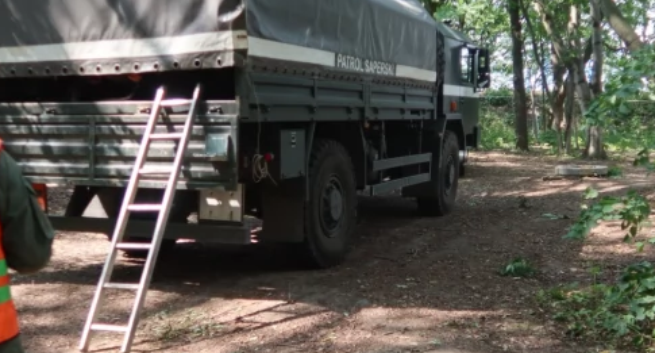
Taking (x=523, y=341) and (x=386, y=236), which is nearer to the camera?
(x=523, y=341)

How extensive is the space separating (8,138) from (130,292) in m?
1.64

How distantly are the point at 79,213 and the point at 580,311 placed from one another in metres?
4.28

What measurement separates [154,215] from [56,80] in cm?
151

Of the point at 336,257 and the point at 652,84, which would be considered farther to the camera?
the point at 336,257

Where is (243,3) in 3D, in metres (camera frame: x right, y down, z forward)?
(-0.64, -1.32, 5.33)

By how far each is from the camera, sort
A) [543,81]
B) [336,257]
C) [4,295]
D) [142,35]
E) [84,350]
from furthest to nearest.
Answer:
[543,81]
[336,257]
[142,35]
[84,350]
[4,295]

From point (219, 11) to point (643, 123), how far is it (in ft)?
10.9

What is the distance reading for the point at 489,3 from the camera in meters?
28.1

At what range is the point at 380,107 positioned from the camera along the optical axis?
25.9ft

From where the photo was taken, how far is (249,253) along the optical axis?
768 cm

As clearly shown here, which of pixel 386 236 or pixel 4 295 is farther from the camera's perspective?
pixel 386 236

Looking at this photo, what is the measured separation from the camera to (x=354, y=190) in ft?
23.5

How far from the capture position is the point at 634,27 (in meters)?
9.95

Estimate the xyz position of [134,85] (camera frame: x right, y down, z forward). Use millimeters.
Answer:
(-1694, -797, 6163)

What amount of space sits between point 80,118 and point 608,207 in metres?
4.01

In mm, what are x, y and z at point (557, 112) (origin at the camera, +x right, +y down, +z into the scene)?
(9413, -2611, 28648)

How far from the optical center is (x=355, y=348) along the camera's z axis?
4.64 m

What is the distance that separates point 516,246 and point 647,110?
2.97 metres

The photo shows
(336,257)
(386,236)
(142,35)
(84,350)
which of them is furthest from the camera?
(386,236)

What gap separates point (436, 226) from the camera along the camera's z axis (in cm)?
954

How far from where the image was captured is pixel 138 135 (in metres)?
5.47

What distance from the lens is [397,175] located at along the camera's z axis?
9091mm
